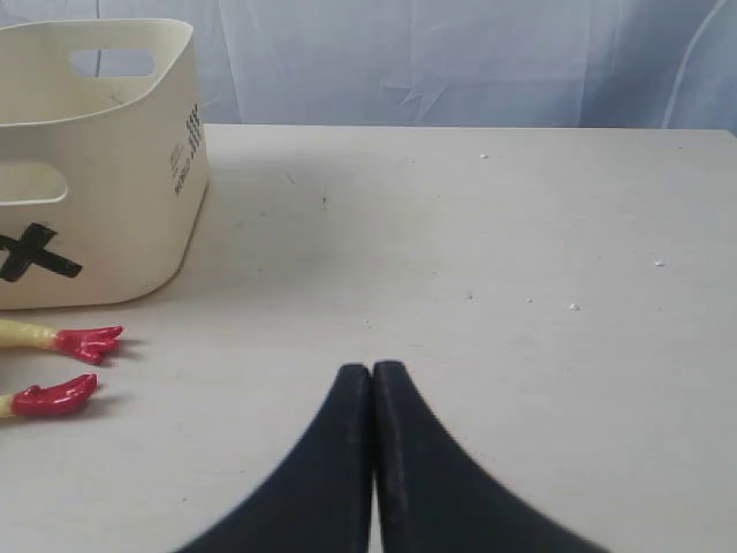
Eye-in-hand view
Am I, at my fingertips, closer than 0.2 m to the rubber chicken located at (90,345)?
no
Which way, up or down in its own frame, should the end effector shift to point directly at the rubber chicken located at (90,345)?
down
